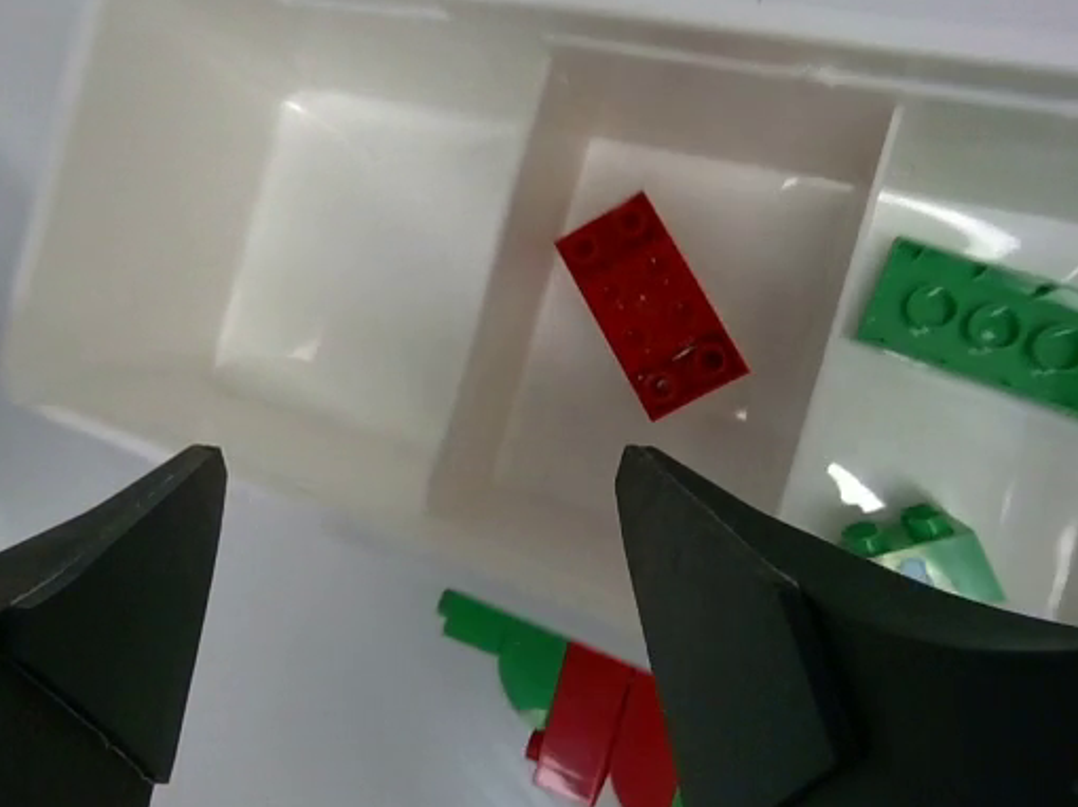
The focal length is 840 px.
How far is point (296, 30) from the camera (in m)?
0.266
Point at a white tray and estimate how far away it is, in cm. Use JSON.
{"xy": [288, 265], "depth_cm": 32.4}
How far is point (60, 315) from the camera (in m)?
0.267
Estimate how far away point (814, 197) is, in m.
0.254
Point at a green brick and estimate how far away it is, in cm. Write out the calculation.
Position in the image: (994, 326)
Endpoints: (974, 378), (1008, 271)
Span in pixels = sqrt((1008 - 974)^2 + (378 - 271)^2) = 112 px
Real span: about 3.0 cm
Distance = focal length * real span / span in pixels = 840 * 3.0 / 112 = 22.5 cm
